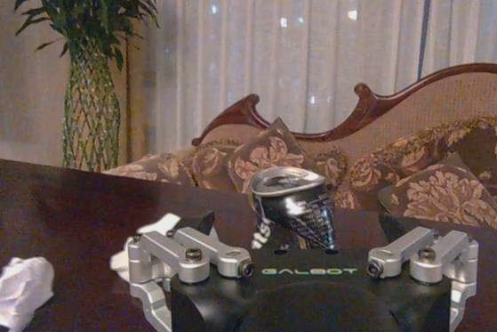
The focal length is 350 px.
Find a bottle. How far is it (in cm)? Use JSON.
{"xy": [293, 206], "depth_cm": 23.3}
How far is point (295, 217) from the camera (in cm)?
23.4
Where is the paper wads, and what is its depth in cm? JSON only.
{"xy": [22, 291], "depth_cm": 23.4}
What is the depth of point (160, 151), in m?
2.772
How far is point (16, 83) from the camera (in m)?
2.401
